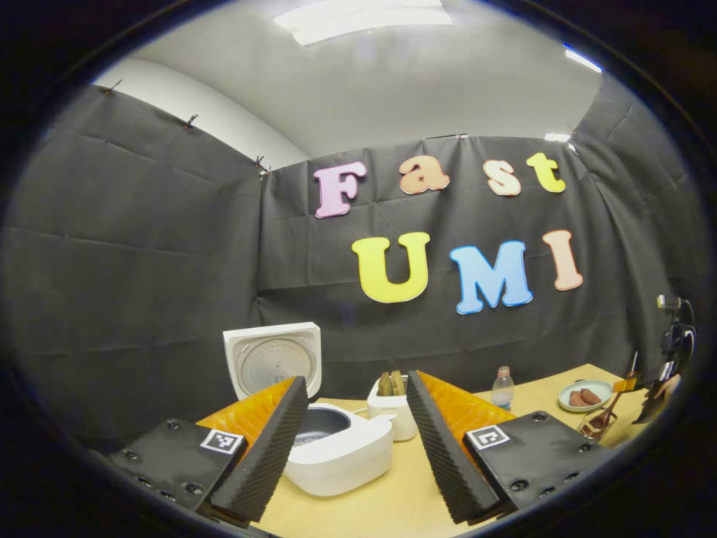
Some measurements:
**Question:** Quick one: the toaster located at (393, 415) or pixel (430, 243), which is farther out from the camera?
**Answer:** pixel (430, 243)

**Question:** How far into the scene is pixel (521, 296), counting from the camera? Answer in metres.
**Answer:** 0.872 metres

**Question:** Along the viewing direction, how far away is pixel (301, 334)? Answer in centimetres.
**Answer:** 57.3 centimetres

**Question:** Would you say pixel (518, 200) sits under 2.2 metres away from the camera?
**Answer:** yes

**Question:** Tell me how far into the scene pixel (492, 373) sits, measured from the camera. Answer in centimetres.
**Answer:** 82.9 centimetres

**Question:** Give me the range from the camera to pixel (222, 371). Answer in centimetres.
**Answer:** 87.5 centimetres

